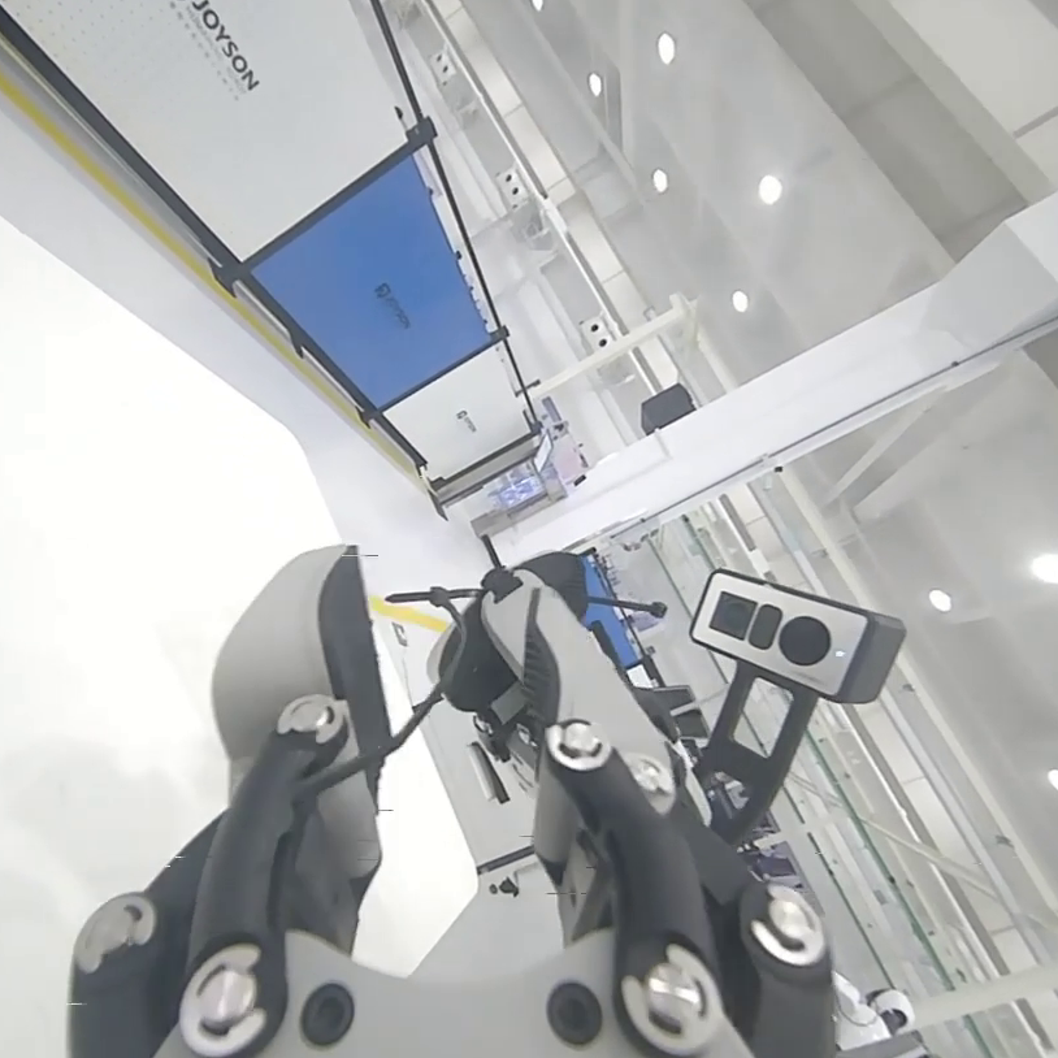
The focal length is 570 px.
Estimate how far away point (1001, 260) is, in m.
2.458
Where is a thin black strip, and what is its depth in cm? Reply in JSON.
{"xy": [417, 142], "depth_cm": 174.1}
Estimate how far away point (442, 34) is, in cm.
450.2
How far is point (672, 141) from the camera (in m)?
4.157
